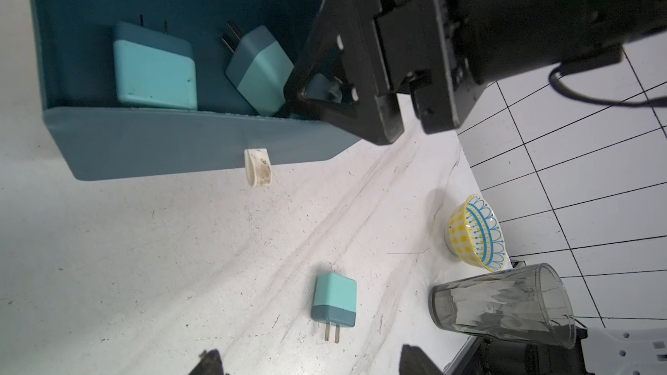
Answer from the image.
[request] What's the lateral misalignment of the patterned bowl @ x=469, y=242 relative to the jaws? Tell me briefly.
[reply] Just about 24.8 centimetres right.
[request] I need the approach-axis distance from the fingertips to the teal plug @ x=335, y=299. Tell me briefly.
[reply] About 13.6 centimetres along the axis.
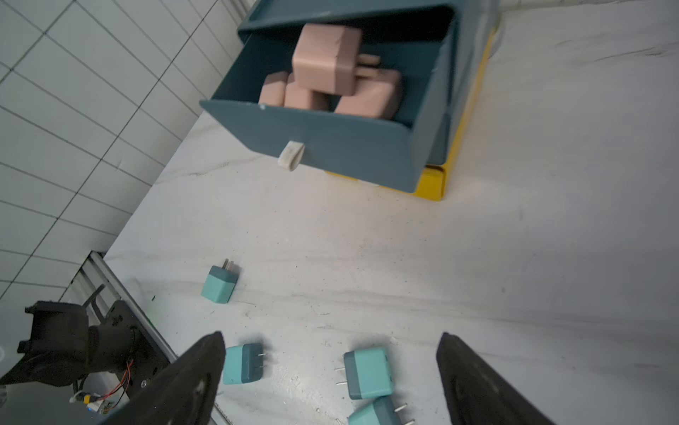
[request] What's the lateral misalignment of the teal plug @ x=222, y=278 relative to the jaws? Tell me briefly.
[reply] Just about 16.9 centimetres left.
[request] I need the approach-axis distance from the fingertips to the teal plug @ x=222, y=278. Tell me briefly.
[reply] About 22.2 centimetres along the axis.
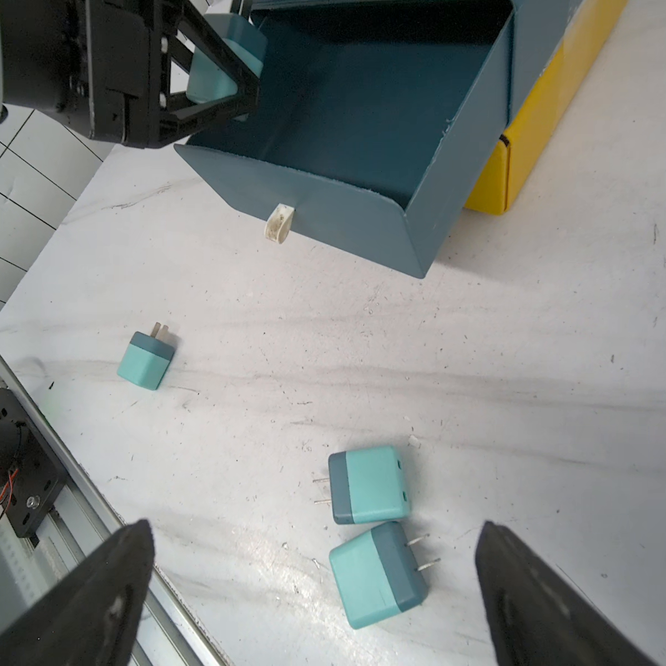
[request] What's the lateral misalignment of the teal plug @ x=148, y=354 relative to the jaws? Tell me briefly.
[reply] Just about 16.5 centimetres left.
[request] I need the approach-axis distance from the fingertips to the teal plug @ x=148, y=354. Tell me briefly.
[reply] About 25.3 centimetres along the axis.
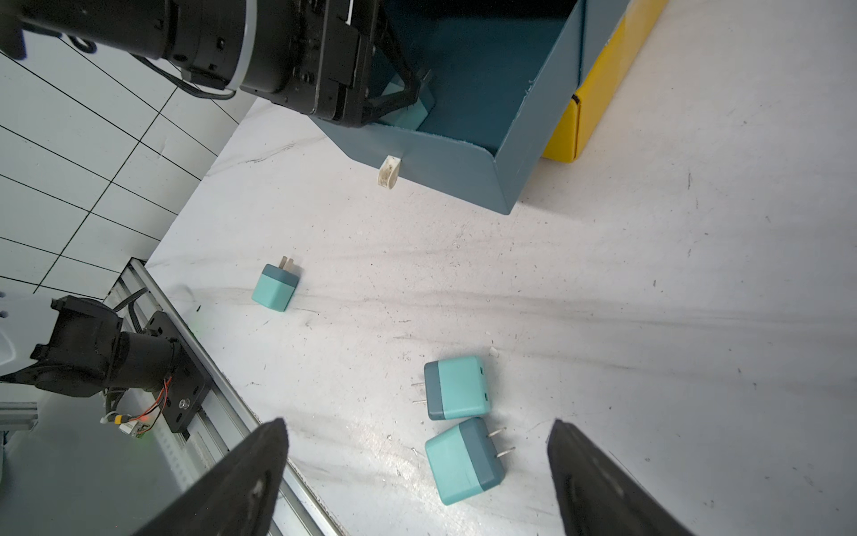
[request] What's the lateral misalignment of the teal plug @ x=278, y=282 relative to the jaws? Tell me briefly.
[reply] Just about 17.0 centimetres left.
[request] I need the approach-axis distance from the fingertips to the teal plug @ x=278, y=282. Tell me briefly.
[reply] About 25.1 centimetres along the axis.
